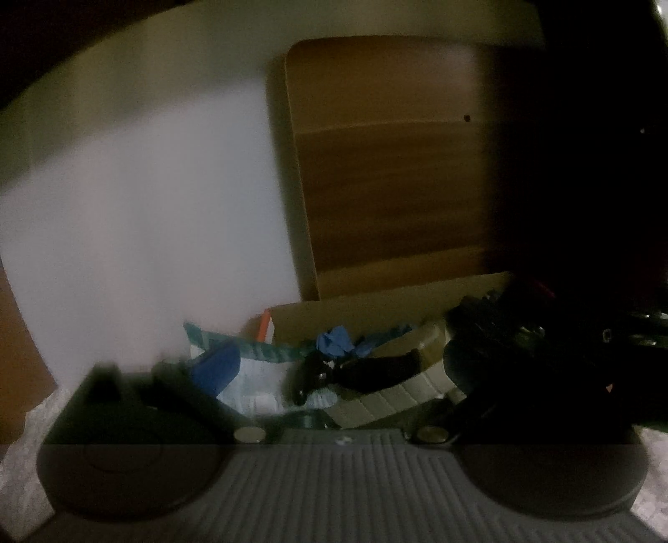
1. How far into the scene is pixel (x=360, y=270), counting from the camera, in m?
0.295 m
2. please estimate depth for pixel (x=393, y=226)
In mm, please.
287 mm
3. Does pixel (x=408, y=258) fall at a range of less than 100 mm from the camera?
no
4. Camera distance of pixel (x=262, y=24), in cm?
19.4 cm
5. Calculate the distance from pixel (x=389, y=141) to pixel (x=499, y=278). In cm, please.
17.7 cm
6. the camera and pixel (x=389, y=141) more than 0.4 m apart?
no
